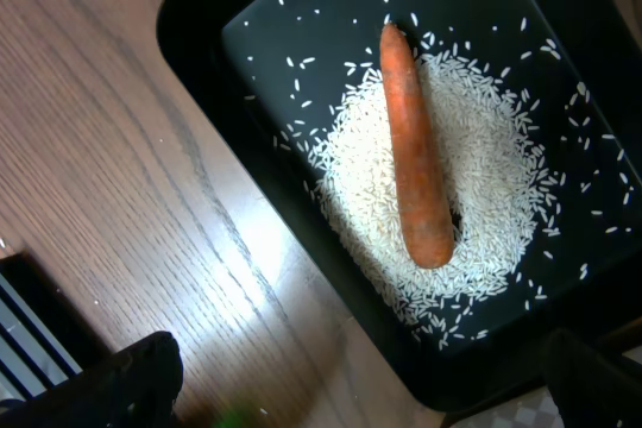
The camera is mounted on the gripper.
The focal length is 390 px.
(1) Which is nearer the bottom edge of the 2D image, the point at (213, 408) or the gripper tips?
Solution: The point at (213, 408)
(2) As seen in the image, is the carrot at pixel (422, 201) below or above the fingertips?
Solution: Above
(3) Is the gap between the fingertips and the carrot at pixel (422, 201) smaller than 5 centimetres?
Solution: No
